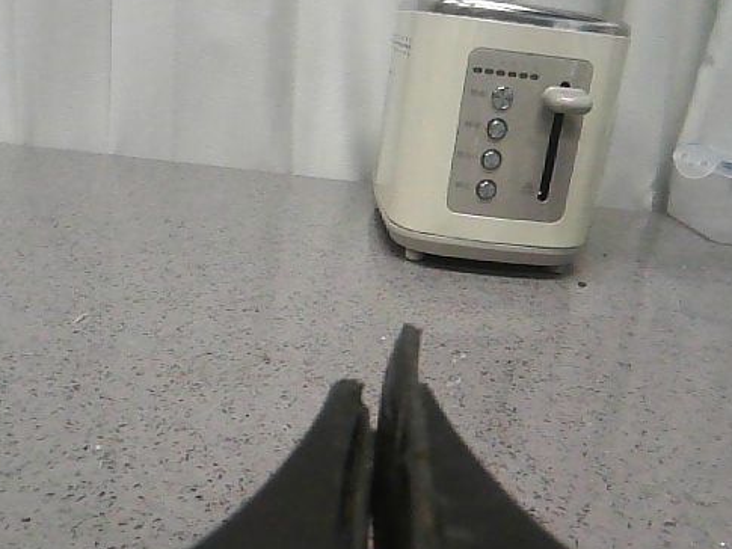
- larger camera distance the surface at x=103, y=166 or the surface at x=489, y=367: The surface at x=103, y=166.
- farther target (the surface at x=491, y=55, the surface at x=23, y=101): The surface at x=23, y=101.
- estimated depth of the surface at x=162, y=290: 17 in.
